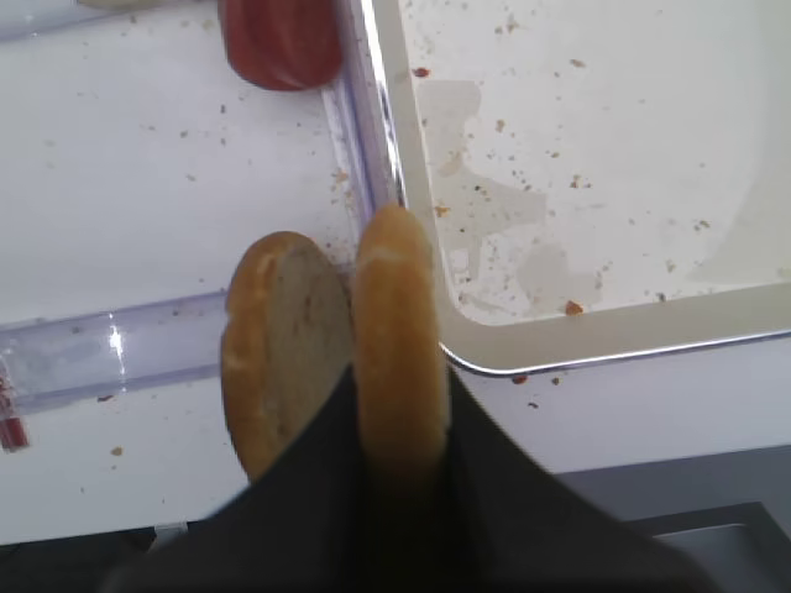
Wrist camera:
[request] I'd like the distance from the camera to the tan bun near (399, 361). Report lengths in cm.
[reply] approximately 8.5 cm
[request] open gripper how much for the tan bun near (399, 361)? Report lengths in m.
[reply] approximately 0.012 m
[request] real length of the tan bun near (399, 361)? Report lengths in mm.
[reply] approximately 47 mm
